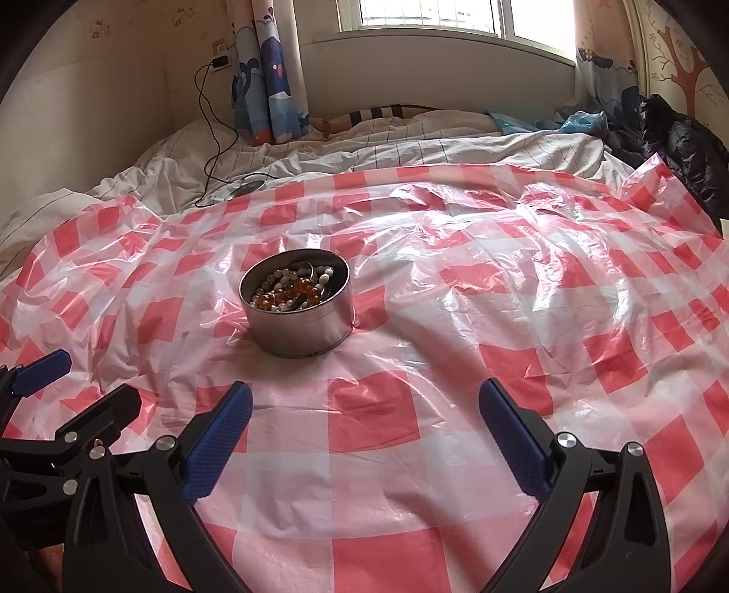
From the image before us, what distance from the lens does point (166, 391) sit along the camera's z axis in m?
0.195

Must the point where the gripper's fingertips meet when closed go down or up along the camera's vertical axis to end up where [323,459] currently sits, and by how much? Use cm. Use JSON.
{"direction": "down", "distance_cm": 5.5}

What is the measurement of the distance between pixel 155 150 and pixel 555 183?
3.543ft

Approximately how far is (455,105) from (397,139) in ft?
1.359

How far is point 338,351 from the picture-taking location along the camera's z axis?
0.217 metres

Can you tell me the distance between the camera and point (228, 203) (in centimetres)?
50.2

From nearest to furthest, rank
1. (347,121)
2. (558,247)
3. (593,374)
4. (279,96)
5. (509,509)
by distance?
(509,509)
(593,374)
(558,247)
(279,96)
(347,121)

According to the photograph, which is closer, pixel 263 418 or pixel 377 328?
pixel 263 418

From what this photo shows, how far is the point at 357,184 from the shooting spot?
44.9 centimetres

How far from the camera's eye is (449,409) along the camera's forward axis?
165mm

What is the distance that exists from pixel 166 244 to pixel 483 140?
74.0 cm

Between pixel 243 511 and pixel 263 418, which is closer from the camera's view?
pixel 243 511

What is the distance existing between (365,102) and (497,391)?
42.10 inches

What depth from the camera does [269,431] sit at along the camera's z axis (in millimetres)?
161

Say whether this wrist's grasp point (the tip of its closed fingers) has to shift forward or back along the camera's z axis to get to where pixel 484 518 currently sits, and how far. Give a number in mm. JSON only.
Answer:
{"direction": "back", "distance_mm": 26}

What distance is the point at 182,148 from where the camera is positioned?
23.28 inches

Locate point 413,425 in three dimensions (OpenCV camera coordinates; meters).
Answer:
(0.029, 0.074, 0.162)

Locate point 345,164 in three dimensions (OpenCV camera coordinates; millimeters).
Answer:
(-51, -347, 626)

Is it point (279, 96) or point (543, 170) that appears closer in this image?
point (543, 170)

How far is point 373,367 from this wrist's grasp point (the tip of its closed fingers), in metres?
0.069

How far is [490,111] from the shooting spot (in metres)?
0.759

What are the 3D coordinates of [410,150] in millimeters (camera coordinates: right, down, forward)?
(106, -372, 592)

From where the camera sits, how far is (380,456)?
0.488ft

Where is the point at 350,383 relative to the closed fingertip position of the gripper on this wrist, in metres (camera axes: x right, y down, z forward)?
(-0.012, 0.017, 0.058)

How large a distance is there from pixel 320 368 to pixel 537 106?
4.263ft

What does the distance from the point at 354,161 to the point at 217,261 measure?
45.7 cm

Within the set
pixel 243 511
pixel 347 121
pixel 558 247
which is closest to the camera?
pixel 243 511
